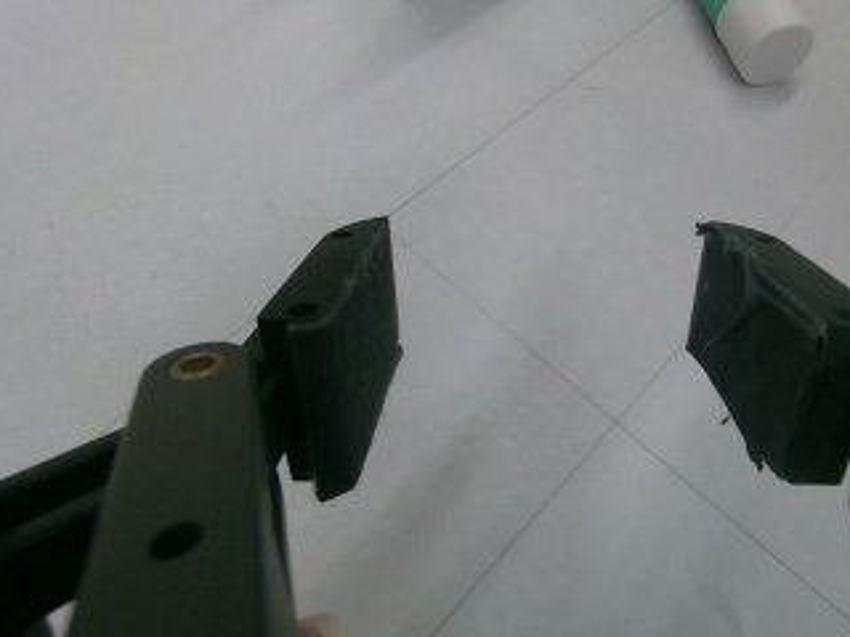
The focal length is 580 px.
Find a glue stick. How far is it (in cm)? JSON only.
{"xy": [758, 35], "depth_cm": 19.8}
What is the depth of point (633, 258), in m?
0.176
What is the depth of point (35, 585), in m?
0.063
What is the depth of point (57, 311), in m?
0.160
